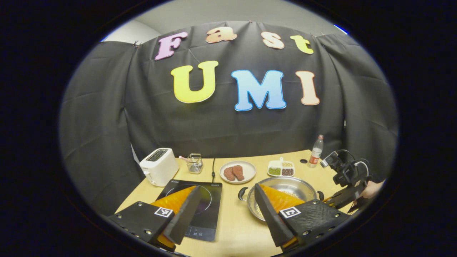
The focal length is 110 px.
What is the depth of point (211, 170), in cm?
70.6
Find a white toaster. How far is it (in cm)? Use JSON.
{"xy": [159, 165], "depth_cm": 50.2}
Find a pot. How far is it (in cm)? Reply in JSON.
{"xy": [289, 185], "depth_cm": 44.0}
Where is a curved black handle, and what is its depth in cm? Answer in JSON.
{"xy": [240, 193], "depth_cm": 40.2}
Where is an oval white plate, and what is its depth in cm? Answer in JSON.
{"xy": [250, 170], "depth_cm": 65.9}
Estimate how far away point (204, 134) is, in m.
0.840
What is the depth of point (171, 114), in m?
0.800
